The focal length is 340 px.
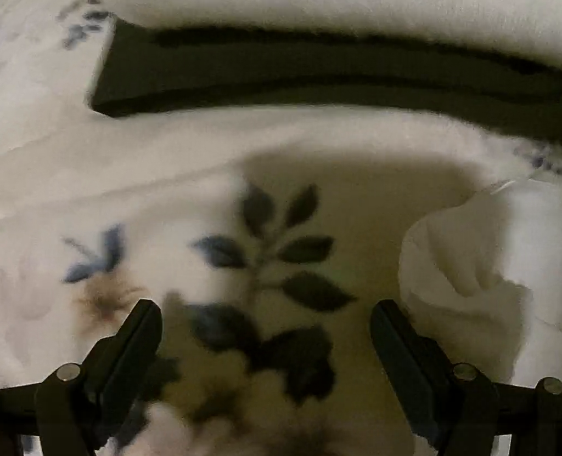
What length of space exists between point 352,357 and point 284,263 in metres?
0.05

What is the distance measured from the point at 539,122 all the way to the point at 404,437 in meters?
0.17

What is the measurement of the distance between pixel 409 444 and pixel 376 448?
1.5 cm

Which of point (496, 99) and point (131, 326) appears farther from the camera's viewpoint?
point (496, 99)

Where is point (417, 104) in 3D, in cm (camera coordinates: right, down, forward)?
(6.7, -5.9, 14.8)

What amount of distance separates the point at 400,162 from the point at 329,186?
0.04 metres

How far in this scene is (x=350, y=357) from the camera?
0.420 feet

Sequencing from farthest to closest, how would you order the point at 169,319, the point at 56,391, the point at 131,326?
the point at 169,319 → the point at 131,326 → the point at 56,391

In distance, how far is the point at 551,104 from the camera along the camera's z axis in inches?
5.19

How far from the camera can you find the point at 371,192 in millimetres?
146

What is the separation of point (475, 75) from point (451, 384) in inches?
5.29

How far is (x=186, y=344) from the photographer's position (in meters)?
0.13

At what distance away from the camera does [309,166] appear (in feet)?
0.49

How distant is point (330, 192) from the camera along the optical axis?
146mm

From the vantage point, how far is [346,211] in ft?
0.47

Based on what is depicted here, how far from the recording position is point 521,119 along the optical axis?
5.58 inches

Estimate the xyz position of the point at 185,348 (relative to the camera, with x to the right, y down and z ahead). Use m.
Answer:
(-0.039, 0.051, 0.131)

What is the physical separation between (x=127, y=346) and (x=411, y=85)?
0.15m

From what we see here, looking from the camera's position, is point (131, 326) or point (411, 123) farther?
point (411, 123)

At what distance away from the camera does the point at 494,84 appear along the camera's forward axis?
131mm

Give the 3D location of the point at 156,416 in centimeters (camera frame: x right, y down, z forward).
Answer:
(-5.2, 8.1, 12.1)

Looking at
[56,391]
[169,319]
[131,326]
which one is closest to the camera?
[56,391]

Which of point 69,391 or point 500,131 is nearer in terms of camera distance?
point 69,391
